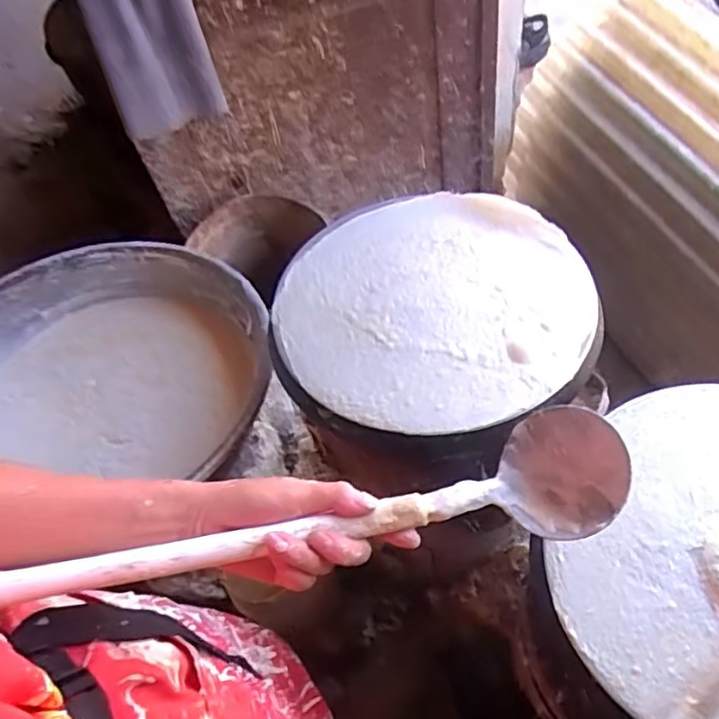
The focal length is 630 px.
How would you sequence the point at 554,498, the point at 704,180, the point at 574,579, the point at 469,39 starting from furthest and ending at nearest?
the point at 469,39, the point at 704,180, the point at 574,579, the point at 554,498

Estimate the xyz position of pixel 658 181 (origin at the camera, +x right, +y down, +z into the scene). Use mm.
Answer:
(685, -400, 1422)

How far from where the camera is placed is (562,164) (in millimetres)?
1618

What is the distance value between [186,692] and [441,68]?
142.8 centimetres

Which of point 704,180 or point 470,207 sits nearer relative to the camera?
point 470,207

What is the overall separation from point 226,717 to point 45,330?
2.944ft

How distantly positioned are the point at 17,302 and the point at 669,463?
1050mm

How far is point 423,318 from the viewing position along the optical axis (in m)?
0.729

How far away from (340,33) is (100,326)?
76.3cm

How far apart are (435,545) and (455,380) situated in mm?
287

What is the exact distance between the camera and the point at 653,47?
1.588 metres

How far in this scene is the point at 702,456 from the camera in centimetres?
57.4

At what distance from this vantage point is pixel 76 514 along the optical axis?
1.330 feet

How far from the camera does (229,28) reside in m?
1.382

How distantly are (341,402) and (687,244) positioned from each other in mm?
1042

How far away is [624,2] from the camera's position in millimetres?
1651

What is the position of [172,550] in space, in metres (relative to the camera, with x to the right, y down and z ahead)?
(-0.113, 0.119, 0.394)

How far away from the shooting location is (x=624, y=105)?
59.80 inches

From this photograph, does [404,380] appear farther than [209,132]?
No

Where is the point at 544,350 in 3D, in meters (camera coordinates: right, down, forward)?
(0.207, -0.009, 0.684)

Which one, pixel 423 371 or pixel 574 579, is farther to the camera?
pixel 423 371

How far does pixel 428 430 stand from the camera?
25.25 inches

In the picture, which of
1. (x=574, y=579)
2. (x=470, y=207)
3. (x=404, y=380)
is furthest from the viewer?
(x=470, y=207)
